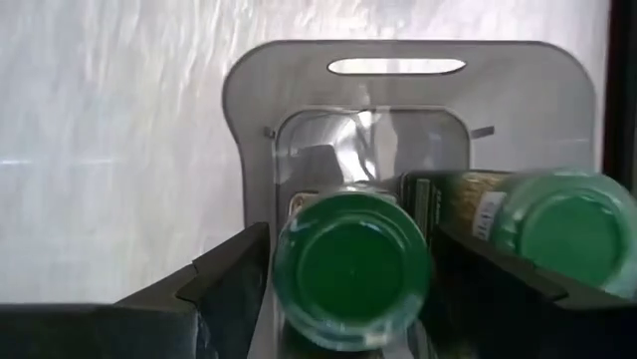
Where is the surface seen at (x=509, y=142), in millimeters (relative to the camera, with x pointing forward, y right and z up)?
(206, 121, 25)

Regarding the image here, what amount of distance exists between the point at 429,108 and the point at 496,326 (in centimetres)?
15.2

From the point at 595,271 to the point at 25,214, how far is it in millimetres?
284

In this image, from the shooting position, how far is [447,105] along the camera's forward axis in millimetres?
203

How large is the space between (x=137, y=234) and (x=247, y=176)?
78 mm

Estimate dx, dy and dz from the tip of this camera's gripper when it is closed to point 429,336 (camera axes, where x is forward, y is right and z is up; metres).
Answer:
(0.030, 0.036, -0.049)

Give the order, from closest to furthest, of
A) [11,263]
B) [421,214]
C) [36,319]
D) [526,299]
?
[36,319] < [526,299] < [421,214] < [11,263]

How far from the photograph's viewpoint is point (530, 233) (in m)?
0.09

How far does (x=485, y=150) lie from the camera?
20.5 centimetres

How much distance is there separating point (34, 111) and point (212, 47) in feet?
0.38

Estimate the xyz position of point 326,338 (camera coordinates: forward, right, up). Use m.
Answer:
(0.087, 0.001, -0.043)

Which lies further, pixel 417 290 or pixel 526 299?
pixel 417 290

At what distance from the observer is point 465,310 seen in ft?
0.28

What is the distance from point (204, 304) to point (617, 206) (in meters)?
0.11

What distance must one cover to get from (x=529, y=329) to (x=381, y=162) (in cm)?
14.4

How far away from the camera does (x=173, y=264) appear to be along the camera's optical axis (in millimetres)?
201

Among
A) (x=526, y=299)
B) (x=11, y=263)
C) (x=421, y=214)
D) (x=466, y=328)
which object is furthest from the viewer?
(x=11, y=263)

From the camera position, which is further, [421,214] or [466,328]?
[421,214]

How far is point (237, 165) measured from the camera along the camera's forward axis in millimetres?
201

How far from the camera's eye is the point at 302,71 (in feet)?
0.43

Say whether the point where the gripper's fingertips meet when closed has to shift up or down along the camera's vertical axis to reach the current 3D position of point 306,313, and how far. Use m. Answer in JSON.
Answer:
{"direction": "down", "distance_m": 0.017}

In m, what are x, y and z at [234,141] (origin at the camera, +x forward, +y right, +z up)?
(0.200, -0.055, 0.025)

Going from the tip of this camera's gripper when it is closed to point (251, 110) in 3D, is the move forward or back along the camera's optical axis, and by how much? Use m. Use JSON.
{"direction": "forward", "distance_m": 0.028}

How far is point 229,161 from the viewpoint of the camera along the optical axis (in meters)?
0.20

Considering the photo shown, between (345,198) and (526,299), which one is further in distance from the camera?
(345,198)

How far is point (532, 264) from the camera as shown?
74 millimetres

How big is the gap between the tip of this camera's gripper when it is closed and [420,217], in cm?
5.6
